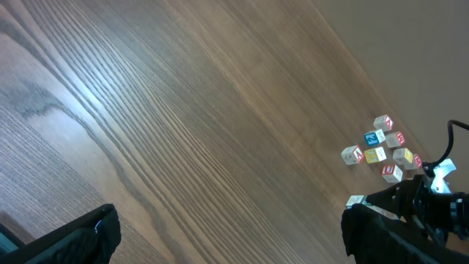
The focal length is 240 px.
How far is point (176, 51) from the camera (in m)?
0.40
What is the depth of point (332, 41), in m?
0.61
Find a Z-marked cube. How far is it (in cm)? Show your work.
Pixel: (352, 154)
Edge pixels: (343, 158), (362, 152)
Size in pixels = √((362 − 343)² + (158 − 152)²) = 20 px
Physical size ≈ 4.0 cm
Distance from the camera = focal length × physical size / size in pixels = 240 × 4.0 / 20 = 48.0 cm
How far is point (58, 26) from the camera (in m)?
0.33
